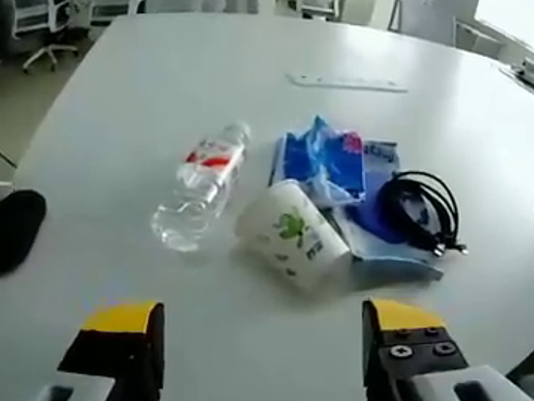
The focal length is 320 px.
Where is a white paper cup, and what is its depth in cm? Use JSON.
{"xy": [281, 228], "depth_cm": 24.5}
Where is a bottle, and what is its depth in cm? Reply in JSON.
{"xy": [186, 214], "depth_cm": 28.0}
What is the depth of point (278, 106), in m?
0.505
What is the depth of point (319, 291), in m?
0.258
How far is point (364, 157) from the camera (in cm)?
40.2
